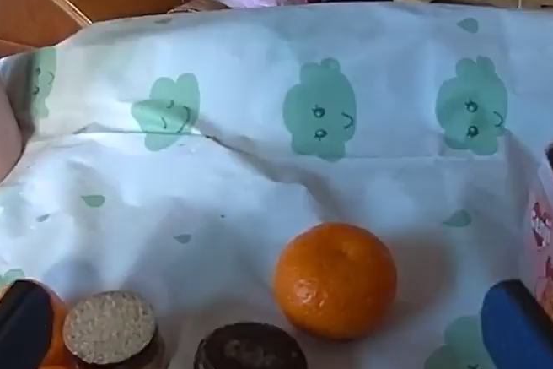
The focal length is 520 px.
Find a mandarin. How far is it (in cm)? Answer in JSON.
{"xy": [335, 279], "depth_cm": 17.7}
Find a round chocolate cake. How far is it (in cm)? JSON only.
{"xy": [250, 368], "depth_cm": 15.6}
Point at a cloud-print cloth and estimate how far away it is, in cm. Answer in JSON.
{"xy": [195, 169], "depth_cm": 28.3}
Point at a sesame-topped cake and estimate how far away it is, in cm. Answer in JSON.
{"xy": [116, 340], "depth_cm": 16.1}
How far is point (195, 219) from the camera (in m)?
0.258
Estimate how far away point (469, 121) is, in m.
0.290
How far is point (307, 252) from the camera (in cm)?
18.7
